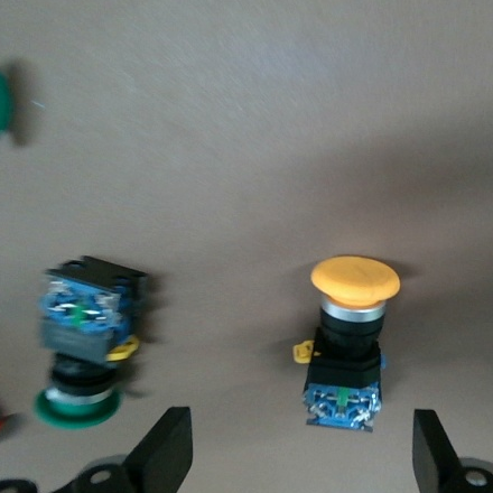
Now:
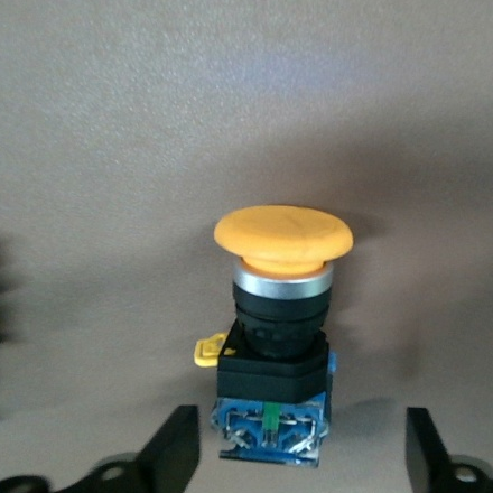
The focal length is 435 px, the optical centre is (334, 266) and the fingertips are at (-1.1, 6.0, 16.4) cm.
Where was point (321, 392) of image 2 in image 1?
[375, 381]
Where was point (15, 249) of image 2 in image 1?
[167, 281]
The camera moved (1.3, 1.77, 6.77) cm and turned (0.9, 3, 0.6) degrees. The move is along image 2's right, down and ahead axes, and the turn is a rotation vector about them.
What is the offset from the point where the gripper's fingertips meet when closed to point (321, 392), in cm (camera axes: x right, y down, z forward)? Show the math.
Same point in image 1: (375, 381)
Lens distortion: small
Without the rotation = (375, 381) rotated by (-0.9, -3, -0.6) degrees = (353, 388)
Shift in x = 353 - 321 = 32 px
Pixels from centre = 353 - 334 = 19 px
Depth = (focal length * move right - pixels from centre * move ahead) / shift = (435 * 1.3 - 19 * 6.77) / 32 = (565.5 - 128.63) / 32 = 436.87 / 32 = 13.7 cm
Right of the camera = (x - centre x) * depth / focal length = (321 - 334) * 13.7 / 435 = -0.4 cm
Down from the camera = (y - centre y) * depth / focal length = (392 - 266) * 13.7 / 435 = 4.0 cm
Offset = (right, down, depth) - fingertips = (-0.4, 4.0, 13.7) - (-1.1, 6.0, 16.4) = (0.7, -2.0, -2.7) cm
Would closing now pinch that exact spot? no
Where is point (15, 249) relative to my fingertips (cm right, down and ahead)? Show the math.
Same point in image 1: (167, 281)
Lens distortion: small
Without the rotation = (167, 281) rotated by (-0.9, -3, -0.6) degrees = (140, 290)
Shift in x = 140 - 15 = 125 px
Pixels from centre = 140 - 334 = -194 px
Depth = (focal length * move right - pixels from centre * move ahead) / shift = (435 * 1.3 - (-194) * 6.77) / 125 = (565.5 - (-1313.38)) / 125 = 1878.88 / 125 = 15.0 cm
Right of the camera: about -11.2 cm
Down from the camera: about -0.6 cm
Offset = (right, down, depth) - fingertips = (-11.2, -0.6, 15.0) - (-1.1, 6.0, 16.4) = (-10.1, -6.6, -1.4) cm
Would closing now pinch that exact spot? no
